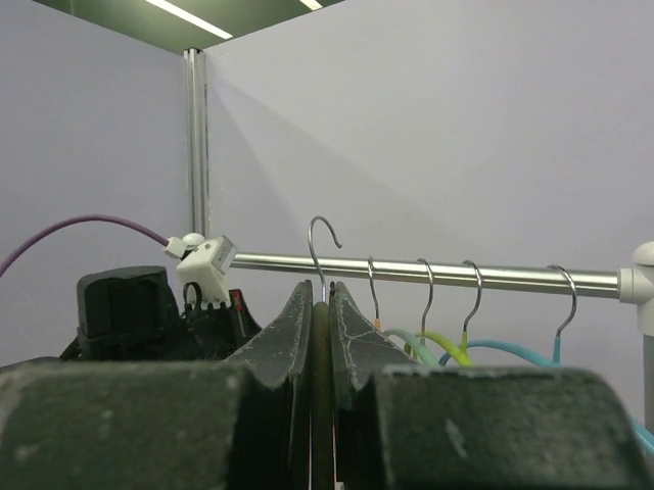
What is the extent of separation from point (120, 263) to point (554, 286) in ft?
2.40

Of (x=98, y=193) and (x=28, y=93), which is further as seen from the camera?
(x=98, y=193)

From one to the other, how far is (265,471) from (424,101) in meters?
0.61

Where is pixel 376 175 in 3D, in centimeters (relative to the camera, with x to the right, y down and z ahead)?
(8.0, -11.4, 63.9)

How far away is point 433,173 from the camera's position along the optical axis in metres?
0.59

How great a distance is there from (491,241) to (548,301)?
0.344 feet

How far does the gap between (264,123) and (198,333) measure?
506 millimetres

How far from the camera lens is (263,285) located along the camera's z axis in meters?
0.81

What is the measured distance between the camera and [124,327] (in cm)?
32.9

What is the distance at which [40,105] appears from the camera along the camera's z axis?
2.106 ft

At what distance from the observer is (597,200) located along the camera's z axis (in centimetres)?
47.9

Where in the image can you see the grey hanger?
(310, 240)

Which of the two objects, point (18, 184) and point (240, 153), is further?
point (240, 153)

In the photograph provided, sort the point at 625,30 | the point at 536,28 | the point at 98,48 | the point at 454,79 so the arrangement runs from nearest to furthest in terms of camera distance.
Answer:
the point at 625,30 → the point at 536,28 → the point at 454,79 → the point at 98,48

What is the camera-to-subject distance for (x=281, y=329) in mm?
96

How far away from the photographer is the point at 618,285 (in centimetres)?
27.4

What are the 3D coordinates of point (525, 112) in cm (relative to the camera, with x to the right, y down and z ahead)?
(25.8, -17.3, 51.3)

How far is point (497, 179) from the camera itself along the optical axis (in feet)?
1.76
